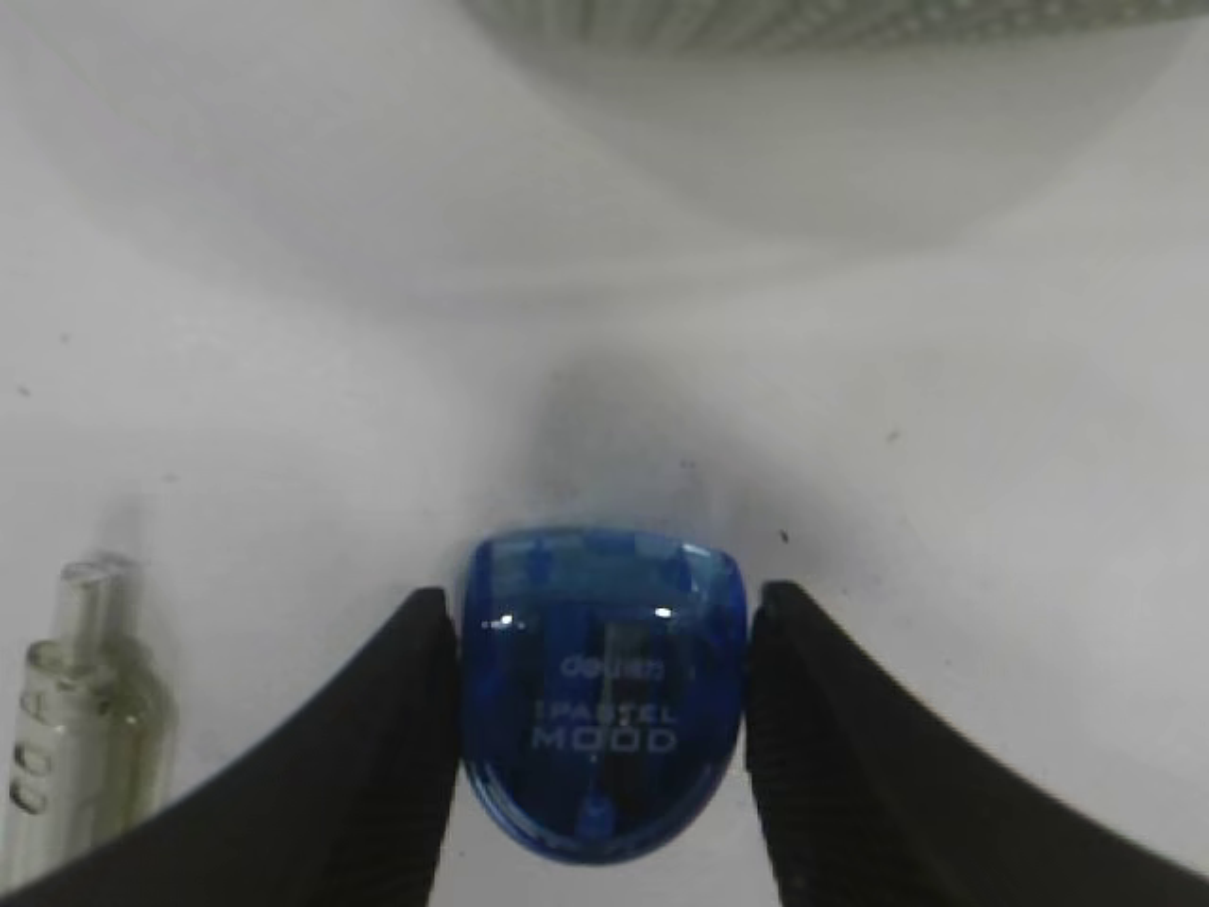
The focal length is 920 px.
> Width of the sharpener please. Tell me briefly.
It's about 1.4 in across.
